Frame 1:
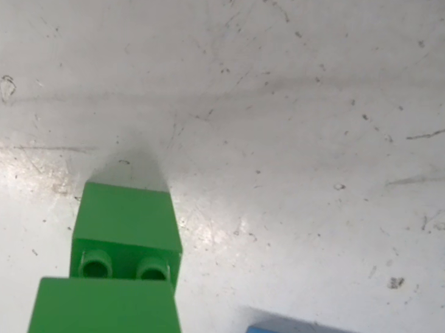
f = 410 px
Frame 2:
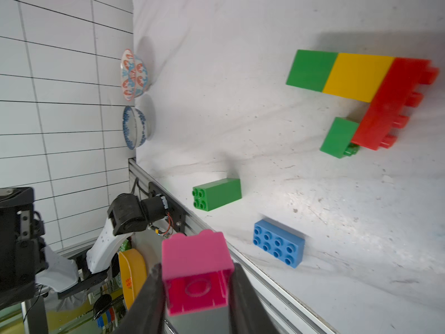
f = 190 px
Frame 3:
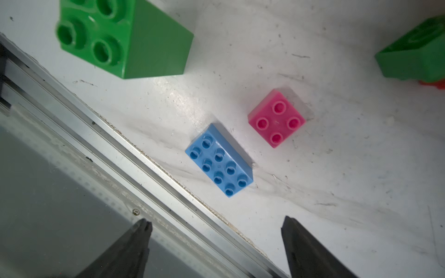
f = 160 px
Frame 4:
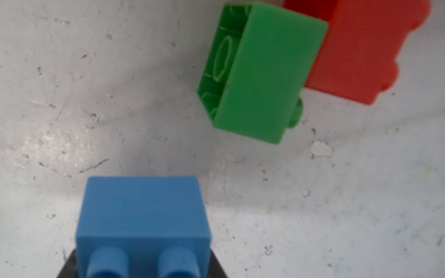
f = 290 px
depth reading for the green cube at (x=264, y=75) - 7.8 cm
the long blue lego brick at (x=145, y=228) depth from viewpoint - 7.3 cm
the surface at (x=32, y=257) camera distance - 12.1 cm
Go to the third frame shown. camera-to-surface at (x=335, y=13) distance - 10.9 cm
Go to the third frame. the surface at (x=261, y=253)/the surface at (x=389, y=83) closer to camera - The surface at (x=389, y=83)
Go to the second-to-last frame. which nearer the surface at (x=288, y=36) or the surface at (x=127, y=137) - The surface at (x=288, y=36)
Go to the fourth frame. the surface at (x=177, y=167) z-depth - 11.9 cm
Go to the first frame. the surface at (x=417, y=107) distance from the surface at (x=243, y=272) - 7.8 cm
